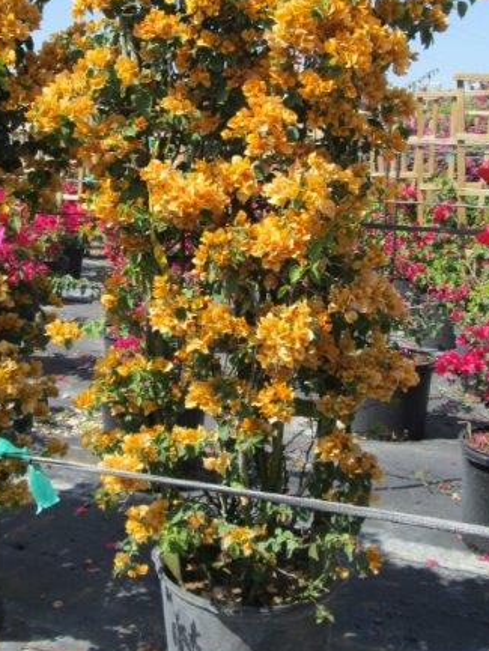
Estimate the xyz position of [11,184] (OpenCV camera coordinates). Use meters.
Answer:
(-0.90, -0.54, 3.36)

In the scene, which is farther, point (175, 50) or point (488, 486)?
point (488, 486)

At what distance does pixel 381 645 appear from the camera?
3551 millimetres

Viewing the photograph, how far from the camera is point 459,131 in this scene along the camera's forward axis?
1216cm

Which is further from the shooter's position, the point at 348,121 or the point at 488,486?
the point at 488,486

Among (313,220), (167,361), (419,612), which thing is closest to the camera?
(313,220)

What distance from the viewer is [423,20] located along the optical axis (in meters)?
2.85

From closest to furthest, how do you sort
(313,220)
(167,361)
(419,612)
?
(313,220) < (167,361) < (419,612)

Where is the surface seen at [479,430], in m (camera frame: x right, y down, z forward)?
(1.24, 0.55, 4.75)

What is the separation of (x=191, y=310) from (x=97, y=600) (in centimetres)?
172

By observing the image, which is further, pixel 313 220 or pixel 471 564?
pixel 471 564

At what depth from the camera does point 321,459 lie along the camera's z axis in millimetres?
2905

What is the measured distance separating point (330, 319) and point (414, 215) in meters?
8.97

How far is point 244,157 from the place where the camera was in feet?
8.52

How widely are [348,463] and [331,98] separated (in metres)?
1.13

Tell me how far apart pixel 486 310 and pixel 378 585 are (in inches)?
92.7

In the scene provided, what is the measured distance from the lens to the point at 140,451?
2.82m

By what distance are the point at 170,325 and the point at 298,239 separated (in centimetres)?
48

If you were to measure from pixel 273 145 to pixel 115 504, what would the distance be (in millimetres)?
1310

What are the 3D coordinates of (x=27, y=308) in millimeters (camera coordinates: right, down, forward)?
(-895, -69, 3629)

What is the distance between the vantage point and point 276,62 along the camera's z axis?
8.27ft

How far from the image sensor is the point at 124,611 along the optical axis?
372 cm

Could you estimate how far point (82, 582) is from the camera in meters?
3.97
